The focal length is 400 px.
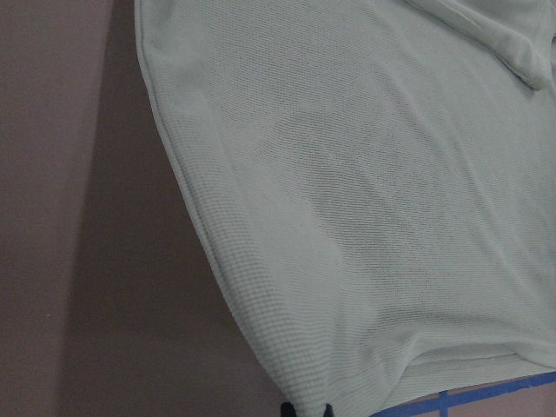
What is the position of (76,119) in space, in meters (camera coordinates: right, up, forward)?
(-0.115, 0.052, 0.228)

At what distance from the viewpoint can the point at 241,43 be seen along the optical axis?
281mm

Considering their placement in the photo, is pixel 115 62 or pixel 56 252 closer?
pixel 56 252

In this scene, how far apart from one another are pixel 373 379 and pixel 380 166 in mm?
161

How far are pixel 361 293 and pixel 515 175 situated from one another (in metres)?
0.241

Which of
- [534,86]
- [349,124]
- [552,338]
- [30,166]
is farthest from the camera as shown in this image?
[534,86]

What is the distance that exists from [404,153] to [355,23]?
0.375 ft

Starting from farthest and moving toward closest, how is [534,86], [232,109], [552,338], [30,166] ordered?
[534,86]
[552,338]
[232,109]
[30,166]

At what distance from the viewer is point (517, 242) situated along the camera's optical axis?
407 millimetres

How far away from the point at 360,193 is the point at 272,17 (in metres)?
0.146

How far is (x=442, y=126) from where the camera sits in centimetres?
36.8

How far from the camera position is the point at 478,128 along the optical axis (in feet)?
1.293

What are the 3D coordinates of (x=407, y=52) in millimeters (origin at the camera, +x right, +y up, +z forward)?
(113, 139, 355)

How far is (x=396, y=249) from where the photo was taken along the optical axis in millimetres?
326

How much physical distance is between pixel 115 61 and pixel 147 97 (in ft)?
0.089

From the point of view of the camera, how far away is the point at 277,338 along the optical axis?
149mm

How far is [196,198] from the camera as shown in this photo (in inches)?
6.92

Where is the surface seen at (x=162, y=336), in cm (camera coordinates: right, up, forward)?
(-6.9, -7.4, 23.9)

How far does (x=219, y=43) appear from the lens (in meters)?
0.272

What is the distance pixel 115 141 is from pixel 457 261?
0.296m

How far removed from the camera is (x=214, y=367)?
0.251 metres

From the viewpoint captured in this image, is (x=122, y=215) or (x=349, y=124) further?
(x=349, y=124)

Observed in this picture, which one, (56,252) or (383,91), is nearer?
(56,252)
